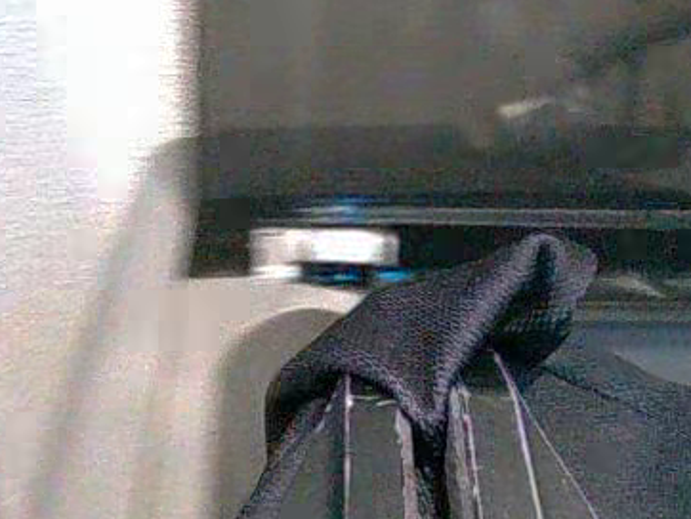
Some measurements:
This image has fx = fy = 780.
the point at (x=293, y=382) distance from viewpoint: 101mm.
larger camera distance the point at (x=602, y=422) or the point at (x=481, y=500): The point at (x=602, y=422).
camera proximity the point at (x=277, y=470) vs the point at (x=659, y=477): The point at (x=277, y=470).
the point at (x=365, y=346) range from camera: 96mm.
